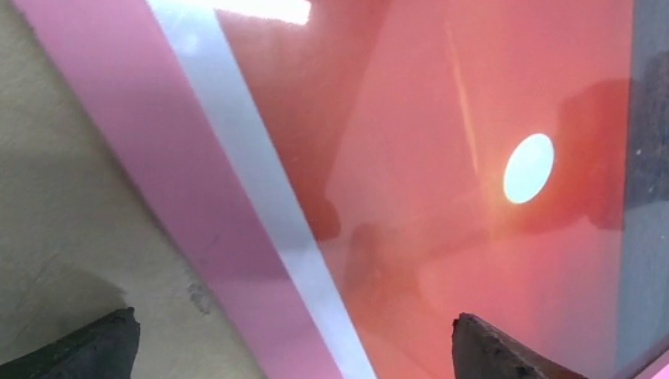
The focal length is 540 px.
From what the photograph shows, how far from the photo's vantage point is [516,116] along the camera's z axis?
17.9 centimetres

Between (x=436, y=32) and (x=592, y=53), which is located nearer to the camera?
(x=436, y=32)

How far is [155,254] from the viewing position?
0.142m

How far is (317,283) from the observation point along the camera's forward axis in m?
0.168

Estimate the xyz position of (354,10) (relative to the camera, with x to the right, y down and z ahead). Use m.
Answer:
(0.005, -0.043, 0.136)

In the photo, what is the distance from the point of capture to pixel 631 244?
255 millimetres

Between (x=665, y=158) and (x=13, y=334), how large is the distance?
0.252 m

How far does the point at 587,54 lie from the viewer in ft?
0.601

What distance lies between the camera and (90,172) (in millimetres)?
125

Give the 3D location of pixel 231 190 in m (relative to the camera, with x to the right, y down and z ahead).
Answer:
(-0.027, 0.000, 0.140)

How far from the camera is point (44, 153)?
11.8cm

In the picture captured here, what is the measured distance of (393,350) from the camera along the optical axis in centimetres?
20.0

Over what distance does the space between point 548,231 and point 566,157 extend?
32 millimetres

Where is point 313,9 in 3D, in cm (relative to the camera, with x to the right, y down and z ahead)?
(-0.5, -4.2, 13.1)

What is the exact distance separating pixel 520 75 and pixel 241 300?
0.359 ft

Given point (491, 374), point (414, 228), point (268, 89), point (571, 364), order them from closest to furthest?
1. point (491, 374)
2. point (268, 89)
3. point (414, 228)
4. point (571, 364)

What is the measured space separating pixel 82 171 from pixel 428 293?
0.124 metres

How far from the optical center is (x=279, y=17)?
0.128m

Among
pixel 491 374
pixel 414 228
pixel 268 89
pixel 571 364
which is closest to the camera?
pixel 491 374

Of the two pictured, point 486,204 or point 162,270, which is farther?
point 486,204

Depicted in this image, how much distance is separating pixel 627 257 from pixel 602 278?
17 mm

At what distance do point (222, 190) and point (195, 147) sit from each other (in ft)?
0.046

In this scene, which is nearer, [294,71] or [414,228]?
[294,71]
